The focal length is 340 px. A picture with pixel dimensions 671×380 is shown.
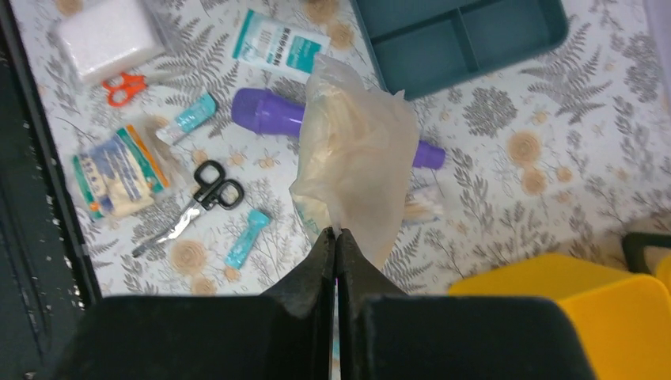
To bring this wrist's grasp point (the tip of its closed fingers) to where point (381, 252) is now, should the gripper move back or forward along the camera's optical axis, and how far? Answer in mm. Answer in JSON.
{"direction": "forward", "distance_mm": 20}

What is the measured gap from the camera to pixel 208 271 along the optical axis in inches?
15.63

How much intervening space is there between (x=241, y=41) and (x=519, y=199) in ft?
1.216

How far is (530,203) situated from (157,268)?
44.5 centimetres

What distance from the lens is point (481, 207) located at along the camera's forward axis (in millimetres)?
401

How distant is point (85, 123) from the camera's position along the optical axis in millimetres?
389

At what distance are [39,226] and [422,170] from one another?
0.446 meters

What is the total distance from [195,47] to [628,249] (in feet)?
1.799

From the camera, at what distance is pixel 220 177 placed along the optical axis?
1.279 ft

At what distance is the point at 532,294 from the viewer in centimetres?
31.0

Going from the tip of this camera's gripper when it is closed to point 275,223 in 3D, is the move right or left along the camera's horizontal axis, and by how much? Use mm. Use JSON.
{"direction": "left", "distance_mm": 72}

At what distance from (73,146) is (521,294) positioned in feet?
1.653

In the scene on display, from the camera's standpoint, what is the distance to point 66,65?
0.386 meters

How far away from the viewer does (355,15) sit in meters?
0.389

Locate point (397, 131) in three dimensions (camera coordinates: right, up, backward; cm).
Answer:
(2.7, 2.8, -15.6)

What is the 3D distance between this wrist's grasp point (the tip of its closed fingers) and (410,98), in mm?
263

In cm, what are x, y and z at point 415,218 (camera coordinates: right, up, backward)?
(8.5, -2.7, -38.4)

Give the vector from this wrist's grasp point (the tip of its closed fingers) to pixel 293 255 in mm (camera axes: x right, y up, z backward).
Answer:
(-51, -53, -249)

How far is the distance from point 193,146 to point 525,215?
1.301ft

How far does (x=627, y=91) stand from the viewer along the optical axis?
0.400 m

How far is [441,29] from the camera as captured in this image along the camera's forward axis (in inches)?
15.47

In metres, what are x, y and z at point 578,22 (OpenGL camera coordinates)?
(0.282, 0.201, -0.397)
